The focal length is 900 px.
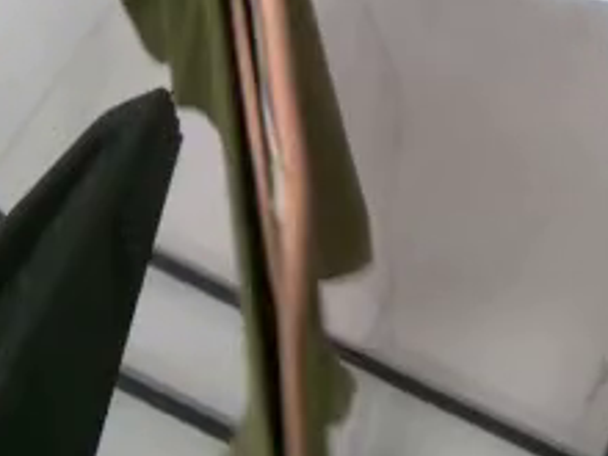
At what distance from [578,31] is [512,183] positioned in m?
0.264

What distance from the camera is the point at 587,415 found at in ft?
3.567

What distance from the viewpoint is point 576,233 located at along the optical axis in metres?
1.150

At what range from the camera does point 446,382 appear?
3.608 ft

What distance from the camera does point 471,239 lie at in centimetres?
114.9

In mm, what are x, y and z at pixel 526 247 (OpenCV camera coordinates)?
(293, 25, 1145)

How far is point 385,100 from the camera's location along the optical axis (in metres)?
1.207

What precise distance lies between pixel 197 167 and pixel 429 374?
39.5cm

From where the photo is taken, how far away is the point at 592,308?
112.1cm

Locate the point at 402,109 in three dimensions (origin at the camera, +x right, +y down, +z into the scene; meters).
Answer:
(0.137, -0.164, 1.204)

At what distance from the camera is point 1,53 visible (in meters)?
1.234

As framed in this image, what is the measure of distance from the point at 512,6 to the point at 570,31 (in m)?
0.092

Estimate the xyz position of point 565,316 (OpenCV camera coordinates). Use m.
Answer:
(0.336, 0.113, 1.120)

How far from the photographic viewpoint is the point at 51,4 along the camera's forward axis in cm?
125.3

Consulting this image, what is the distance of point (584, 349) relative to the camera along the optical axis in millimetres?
1108
